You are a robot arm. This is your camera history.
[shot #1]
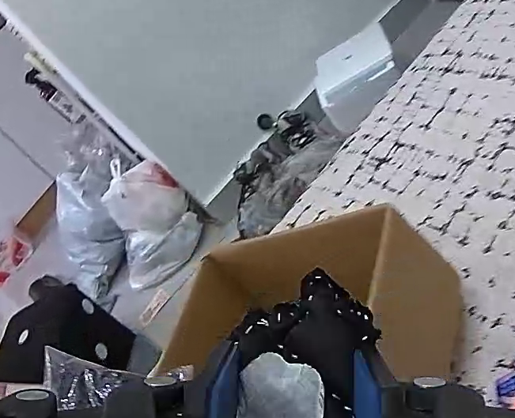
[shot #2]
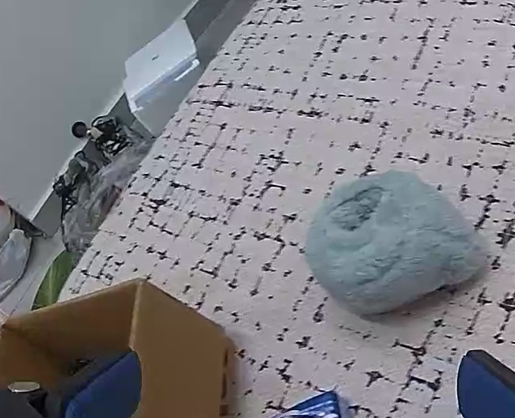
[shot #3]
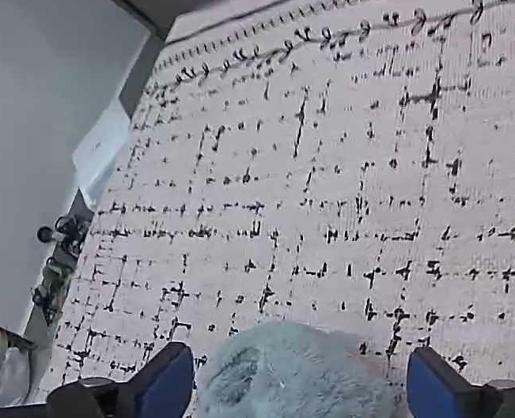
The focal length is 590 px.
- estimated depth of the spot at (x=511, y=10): 0.3 m
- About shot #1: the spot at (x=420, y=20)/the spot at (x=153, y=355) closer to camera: The spot at (x=153, y=355)
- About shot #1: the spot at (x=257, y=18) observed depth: 1.4 m
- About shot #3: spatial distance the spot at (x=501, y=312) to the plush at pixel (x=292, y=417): 0.1 m
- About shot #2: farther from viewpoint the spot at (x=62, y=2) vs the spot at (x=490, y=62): The spot at (x=62, y=2)
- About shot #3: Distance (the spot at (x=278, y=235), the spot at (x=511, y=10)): 0.2 m
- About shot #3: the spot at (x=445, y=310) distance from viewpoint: 0.3 m
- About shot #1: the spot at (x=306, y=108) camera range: 1.4 m
